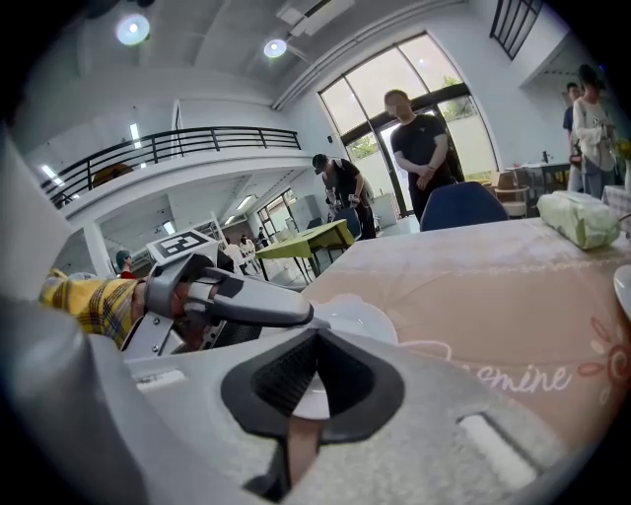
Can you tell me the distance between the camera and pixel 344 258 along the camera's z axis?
0.385 metres

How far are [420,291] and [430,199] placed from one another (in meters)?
0.705

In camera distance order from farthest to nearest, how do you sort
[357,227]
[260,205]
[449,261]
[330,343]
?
[260,205] → [357,227] → [449,261] → [330,343]

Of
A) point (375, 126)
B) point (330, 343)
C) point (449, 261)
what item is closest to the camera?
point (330, 343)

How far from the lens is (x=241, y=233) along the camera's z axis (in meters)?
5.849

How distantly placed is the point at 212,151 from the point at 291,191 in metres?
2.901

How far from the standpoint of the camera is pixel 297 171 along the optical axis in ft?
14.320

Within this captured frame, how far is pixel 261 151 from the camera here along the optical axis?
3.085 m

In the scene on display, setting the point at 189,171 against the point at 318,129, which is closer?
the point at 189,171

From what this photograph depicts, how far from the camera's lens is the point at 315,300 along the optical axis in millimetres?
255

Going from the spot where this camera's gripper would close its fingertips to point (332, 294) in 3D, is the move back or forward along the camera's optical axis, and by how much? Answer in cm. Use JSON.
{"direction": "forward", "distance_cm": 14.6}

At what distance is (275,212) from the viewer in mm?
5549

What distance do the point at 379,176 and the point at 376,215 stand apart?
3.817 ft

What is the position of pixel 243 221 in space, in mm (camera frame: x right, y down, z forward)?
(-3205, -1335, 5963)

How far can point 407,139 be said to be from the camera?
861mm

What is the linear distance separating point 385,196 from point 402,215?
0.865m

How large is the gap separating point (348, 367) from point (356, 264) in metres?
0.266

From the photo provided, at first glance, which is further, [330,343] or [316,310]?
[316,310]

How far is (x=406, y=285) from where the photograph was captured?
0.196 m

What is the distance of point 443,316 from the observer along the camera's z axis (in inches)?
4.90

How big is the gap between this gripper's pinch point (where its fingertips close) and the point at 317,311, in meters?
0.110

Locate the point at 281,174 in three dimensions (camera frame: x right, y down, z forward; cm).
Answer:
(-112.4, -245.9, 429.1)

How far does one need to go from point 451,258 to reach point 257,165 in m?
3.872

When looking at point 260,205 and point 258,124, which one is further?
point 260,205

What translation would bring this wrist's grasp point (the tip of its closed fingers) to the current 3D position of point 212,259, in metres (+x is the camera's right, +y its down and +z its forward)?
(-0.096, -0.046, 0.022)

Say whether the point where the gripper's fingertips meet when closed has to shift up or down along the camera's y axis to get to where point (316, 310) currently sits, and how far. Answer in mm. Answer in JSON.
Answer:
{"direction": "down", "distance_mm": 33}

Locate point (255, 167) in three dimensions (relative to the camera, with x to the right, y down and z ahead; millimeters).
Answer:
(-1418, -1967, 3020)
